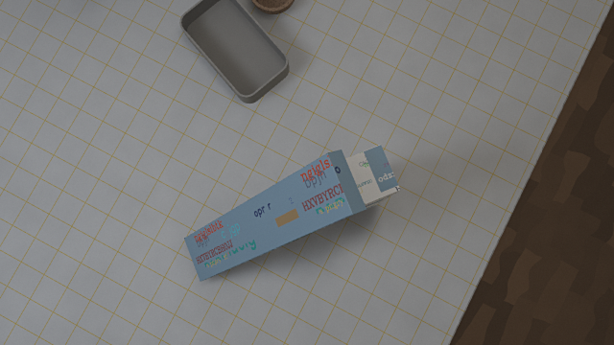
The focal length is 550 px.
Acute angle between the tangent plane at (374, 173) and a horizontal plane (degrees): 0 degrees
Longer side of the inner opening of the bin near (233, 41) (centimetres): 12.1 centimetres
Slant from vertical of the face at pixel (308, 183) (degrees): 42 degrees
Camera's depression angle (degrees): 82 degrees
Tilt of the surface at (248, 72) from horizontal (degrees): 0 degrees
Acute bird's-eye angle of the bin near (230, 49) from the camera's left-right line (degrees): 50 degrees
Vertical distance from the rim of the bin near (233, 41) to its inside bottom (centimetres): 2.6 centimetres
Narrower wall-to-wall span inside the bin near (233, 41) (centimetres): 6.6 centimetres
